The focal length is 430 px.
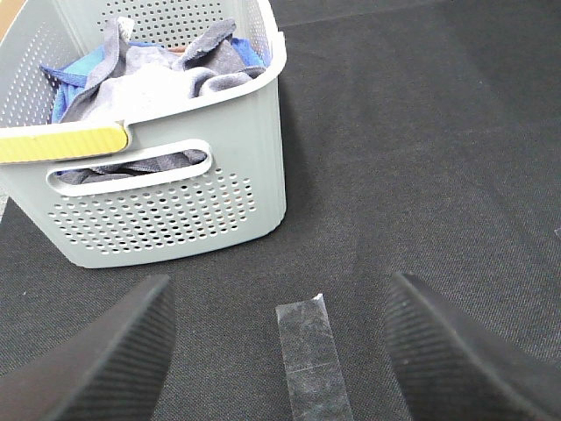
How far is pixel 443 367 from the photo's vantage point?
8.6 cm

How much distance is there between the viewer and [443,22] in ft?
2.217

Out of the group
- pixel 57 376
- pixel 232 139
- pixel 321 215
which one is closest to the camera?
pixel 57 376

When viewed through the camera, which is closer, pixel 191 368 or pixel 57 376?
pixel 57 376

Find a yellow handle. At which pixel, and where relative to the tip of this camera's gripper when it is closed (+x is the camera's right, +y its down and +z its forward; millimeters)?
(62, 142), offset (-140, -63, 162)

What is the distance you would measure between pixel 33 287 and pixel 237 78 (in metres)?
0.284

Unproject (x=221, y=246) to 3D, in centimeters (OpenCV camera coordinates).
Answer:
(-5.6, 5.4, 42.3)

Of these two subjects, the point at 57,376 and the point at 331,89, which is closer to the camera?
the point at 57,376

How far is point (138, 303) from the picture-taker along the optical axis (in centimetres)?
9.7

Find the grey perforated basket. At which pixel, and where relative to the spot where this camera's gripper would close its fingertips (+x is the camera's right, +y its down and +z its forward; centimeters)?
(167, 210), offset (-9.4, -1.5, 24.5)

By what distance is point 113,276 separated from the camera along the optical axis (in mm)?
423

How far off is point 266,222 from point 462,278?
0.607 feet

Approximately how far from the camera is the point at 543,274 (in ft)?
1.262

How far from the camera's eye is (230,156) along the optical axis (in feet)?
1.100

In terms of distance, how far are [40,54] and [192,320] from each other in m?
0.343

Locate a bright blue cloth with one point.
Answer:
[69,72]

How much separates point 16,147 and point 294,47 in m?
0.468

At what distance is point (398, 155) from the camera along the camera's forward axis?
1.628 ft

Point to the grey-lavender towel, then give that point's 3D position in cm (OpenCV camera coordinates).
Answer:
(167, 75), at (-11.2, -11.6, 43.7)

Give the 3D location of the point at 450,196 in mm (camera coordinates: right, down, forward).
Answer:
(177, 6, 450)

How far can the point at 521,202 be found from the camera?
0.438 metres
